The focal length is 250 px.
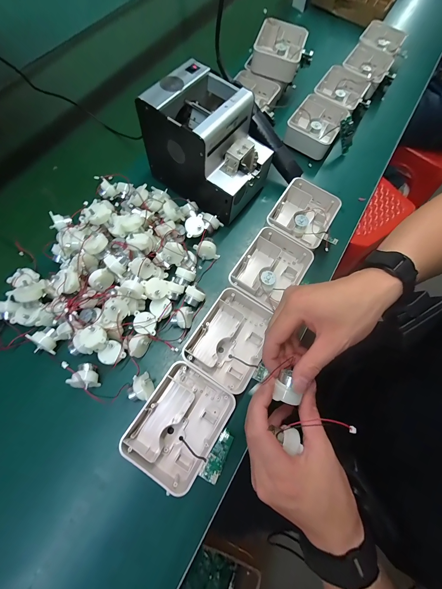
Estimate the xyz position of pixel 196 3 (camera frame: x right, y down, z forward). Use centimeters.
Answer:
(-8.7, -101.7, 85.8)

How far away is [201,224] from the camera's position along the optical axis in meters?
0.410

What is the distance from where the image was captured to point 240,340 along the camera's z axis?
0.383 m

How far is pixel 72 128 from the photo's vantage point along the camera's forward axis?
0.514 m

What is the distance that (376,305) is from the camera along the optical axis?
23.0cm

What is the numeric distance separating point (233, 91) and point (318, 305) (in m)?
0.358

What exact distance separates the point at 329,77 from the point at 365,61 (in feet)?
0.373

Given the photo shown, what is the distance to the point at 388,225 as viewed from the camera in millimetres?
766

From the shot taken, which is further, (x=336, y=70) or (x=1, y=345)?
(x=336, y=70)

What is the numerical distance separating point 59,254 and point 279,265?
0.354 m

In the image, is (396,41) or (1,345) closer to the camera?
(1,345)

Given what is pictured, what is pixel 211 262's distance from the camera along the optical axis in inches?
16.95

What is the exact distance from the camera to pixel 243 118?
1.222 feet

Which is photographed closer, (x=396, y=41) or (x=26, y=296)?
(x=26, y=296)

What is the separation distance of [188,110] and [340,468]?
49.7 cm

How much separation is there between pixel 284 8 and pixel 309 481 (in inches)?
45.50

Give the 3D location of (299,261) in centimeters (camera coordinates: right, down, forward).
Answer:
(13.9, -5.8, 43.3)

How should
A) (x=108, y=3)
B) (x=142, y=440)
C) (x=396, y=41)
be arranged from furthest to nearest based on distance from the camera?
(x=108, y=3) → (x=396, y=41) → (x=142, y=440)

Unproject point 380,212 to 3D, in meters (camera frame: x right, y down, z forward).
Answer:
(0.521, -0.268, 0.805)

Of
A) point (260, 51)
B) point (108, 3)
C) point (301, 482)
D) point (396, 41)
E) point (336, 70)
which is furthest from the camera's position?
point (108, 3)

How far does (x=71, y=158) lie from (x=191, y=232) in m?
0.339

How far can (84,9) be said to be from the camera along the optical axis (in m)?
0.879

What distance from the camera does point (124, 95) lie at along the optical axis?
836mm
